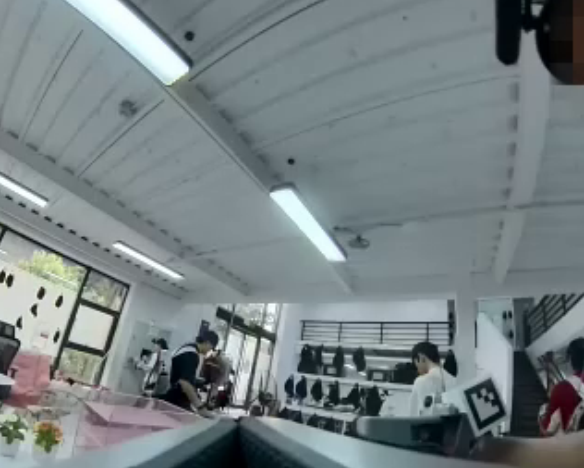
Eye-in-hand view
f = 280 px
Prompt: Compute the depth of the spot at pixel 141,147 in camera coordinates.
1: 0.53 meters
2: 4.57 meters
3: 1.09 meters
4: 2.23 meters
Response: 4

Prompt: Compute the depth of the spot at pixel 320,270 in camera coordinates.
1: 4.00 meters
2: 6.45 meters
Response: 1

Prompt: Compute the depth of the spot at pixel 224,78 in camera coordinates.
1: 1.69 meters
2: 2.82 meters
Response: 1

